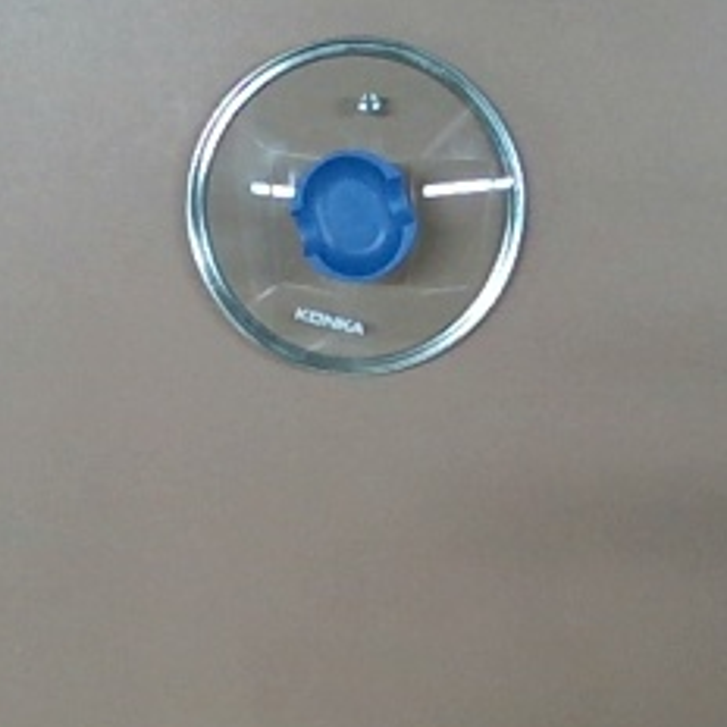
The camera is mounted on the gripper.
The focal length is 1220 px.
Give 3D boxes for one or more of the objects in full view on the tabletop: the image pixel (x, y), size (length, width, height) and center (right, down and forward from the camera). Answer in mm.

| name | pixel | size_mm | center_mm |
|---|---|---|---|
| glass pot lid | [358, 205] | [169, 167, 55] | [-4, -75, 605] |

